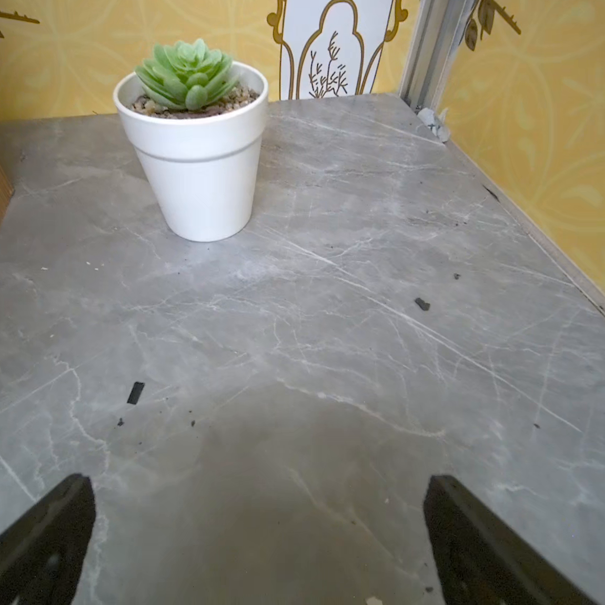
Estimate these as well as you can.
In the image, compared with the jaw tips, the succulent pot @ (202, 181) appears higher.
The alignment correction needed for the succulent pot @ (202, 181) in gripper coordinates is 1 in to the left and 2 in up.
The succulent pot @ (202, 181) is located 7 in from the end effector's fingertips.
